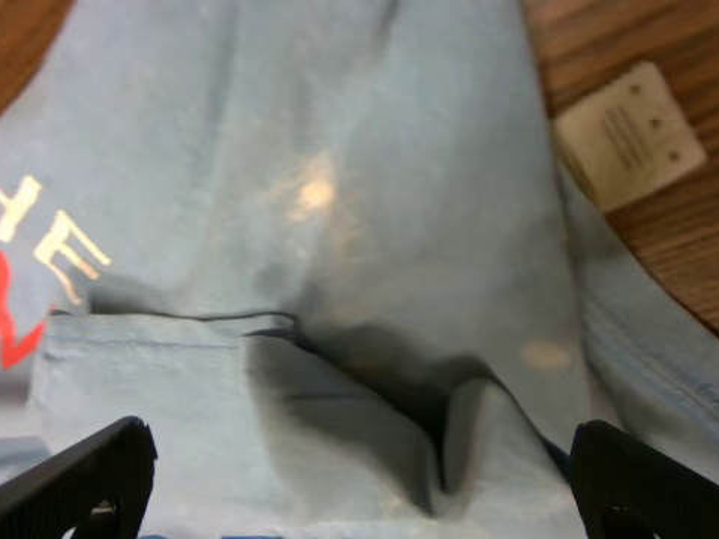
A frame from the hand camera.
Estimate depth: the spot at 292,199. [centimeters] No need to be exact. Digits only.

14

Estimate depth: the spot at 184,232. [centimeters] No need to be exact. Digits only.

15

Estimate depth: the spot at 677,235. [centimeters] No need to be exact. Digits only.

12

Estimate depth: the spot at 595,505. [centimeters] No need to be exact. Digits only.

9

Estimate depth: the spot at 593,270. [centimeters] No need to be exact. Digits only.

13

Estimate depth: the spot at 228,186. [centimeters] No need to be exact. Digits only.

14

